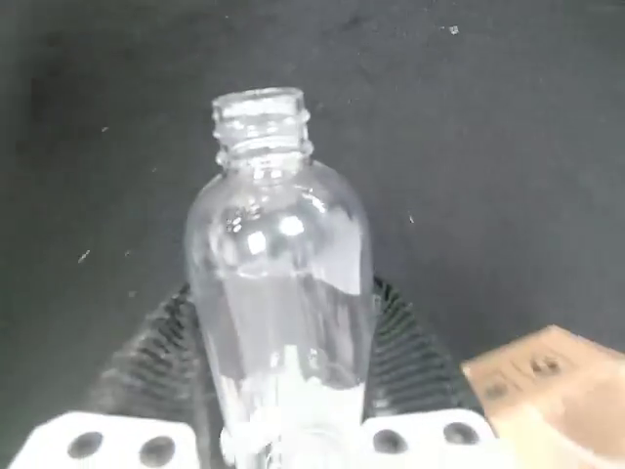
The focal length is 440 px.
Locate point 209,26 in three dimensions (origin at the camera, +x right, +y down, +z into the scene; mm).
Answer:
(-44, -92, 202)

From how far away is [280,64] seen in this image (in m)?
0.209

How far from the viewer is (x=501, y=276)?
0.790 feet

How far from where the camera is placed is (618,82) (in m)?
0.235

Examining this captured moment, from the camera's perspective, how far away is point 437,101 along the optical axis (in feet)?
0.729

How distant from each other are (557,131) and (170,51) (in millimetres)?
198

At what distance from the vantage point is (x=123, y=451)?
2.92 inches

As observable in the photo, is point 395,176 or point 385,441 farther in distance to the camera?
point 395,176

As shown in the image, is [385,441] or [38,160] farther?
[38,160]

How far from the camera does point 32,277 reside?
0.682 feet

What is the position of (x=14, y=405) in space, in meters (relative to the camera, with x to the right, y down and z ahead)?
(-0.142, 0.085, 0.215)

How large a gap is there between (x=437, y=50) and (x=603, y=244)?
0.142m

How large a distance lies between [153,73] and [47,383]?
0.513 ft

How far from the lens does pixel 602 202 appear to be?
0.797 ft

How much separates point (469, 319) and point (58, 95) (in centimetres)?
23.1

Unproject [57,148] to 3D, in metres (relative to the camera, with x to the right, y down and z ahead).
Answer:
(-0.113, -0.037, 0.201)

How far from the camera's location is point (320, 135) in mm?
216

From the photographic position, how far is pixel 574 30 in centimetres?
22.7

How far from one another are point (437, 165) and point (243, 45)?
0.365 ft

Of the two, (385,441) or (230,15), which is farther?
(230,15)

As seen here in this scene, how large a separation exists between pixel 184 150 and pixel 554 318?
0.218 metres
